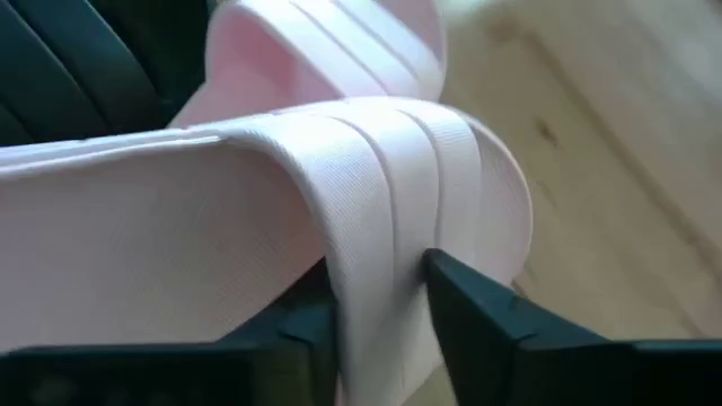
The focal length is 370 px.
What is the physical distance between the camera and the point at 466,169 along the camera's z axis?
4.46 inches

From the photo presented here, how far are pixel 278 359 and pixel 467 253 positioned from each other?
3.72 inches

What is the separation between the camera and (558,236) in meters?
0.219

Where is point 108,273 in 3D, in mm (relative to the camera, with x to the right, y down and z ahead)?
(-75, 21, 108)

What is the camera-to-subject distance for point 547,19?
0.273 m

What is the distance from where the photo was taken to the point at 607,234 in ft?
0.741

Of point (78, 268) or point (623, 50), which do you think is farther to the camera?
point (623, 50)

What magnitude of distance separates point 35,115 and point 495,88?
249mm

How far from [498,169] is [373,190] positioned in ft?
0.202

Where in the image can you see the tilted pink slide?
(372, 226)

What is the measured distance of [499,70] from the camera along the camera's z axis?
0.820 feet

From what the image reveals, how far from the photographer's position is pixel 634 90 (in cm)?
26.6

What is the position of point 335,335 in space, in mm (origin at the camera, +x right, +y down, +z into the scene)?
(-5, 28, 79)

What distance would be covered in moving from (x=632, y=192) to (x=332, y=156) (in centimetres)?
24.2

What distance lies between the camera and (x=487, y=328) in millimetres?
68

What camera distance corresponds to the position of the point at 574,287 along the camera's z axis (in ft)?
0.692

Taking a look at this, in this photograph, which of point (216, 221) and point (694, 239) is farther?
point (694, 239)
